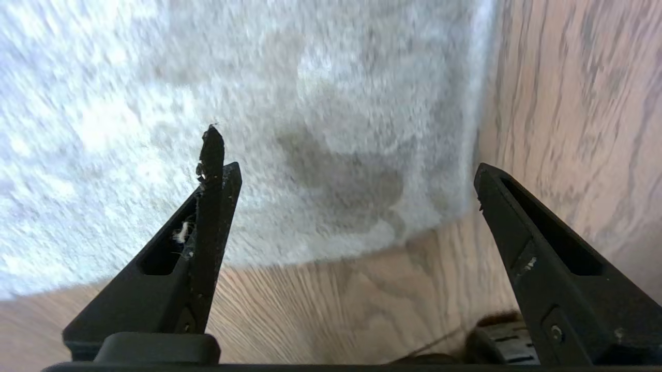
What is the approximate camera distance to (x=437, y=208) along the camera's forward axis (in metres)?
0.239

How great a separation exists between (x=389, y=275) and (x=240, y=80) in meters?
0.221

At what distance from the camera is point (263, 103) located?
0.162 m

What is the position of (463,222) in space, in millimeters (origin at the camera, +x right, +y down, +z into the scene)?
(106, 26, 271)

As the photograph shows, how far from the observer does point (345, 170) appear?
0.194 meters

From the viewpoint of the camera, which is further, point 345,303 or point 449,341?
point 449,341

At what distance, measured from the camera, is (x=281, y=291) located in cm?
30.2

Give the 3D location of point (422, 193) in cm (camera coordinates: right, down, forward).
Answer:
(6.0, 0.2, 22.2)

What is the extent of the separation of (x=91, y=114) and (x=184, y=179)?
53 millimetres

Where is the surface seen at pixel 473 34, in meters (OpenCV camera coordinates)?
(0.072, -0.080, 0.170)

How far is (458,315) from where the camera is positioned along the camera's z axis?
0.378 meters

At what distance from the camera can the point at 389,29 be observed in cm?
14.9

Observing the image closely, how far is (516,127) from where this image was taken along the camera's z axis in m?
0.215

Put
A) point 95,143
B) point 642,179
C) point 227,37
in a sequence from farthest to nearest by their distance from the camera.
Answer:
point 642,179, point 95,143, point 227,37

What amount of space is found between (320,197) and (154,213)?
0.101 meters

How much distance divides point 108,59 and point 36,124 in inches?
2.16

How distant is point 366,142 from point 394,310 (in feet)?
0.763

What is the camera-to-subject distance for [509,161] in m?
0.233

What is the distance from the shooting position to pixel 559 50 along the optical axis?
0.184 meters

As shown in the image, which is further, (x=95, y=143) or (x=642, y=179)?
(x=642, y=179)

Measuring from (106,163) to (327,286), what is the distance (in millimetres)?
201

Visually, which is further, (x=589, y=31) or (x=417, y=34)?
(x=589, y=31)

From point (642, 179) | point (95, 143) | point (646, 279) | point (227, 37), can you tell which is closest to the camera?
point (227, 37)
